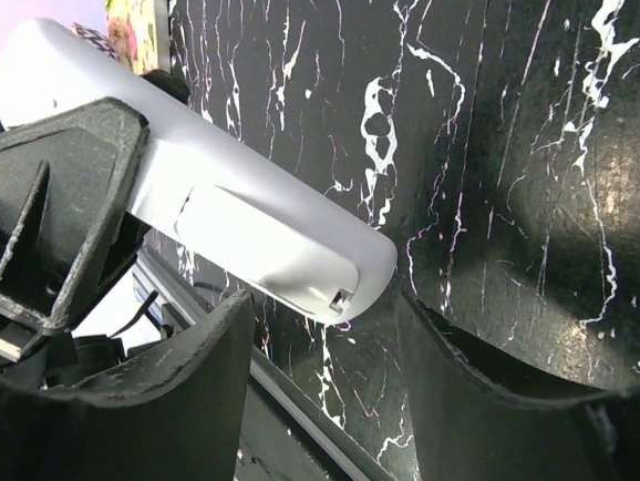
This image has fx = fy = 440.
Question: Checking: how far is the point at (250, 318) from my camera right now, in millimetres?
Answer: The camera is 145 millimetres from the point at (250, 318).

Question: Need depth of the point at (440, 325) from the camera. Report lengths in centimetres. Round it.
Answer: 11 centimetres, roughly.

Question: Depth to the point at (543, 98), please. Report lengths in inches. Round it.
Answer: Maybe 5 inches.

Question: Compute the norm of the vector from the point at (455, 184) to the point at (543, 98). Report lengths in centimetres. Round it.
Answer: Around 4 centimetres.

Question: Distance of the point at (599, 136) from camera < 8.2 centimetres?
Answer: Nope

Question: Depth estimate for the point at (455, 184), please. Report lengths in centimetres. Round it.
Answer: Its depth is about 17 centimetres.

